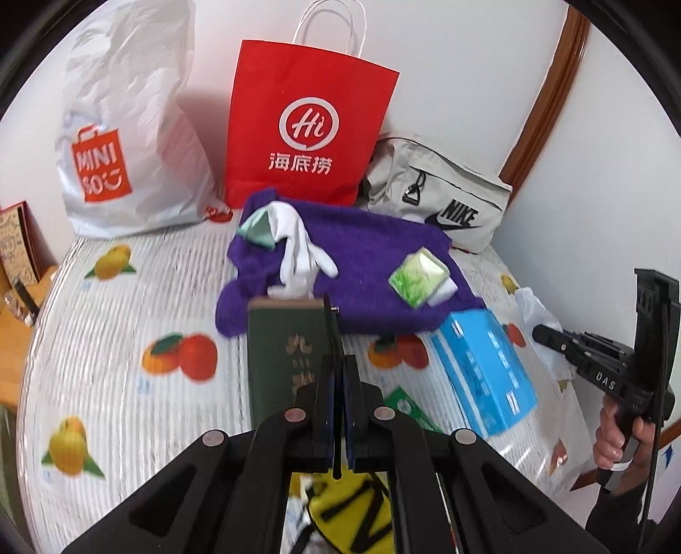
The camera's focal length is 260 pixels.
Question: Next: the fruit-print tablecloth at pixel (128, 341) or the green tissue pack at pixel (419, 277), which is closer to the camera?
Answer: fruit-print tablecloth

Question: The white glove at pixel (298, 252) is how far from the green tissue pack at pixel (419, 277), in centimetres? A rough figure will do. Digits only.
Answer: 16

Question: Camera-to-blue box at pixel (485, 371) range, in centimetres? A rough figure will do. Digits only.
Answer: 25

Question: How far from the dark green box at pixel (285, 362) is the spot at pixel (118, 284), in centimetres? A rough figure will do. Digits only.
Answer: 25

Question: Between the dark green box at pixel (285, 362) and the white glove at pixel (298, 252), what's closest to the camera?
Answer: dark green box

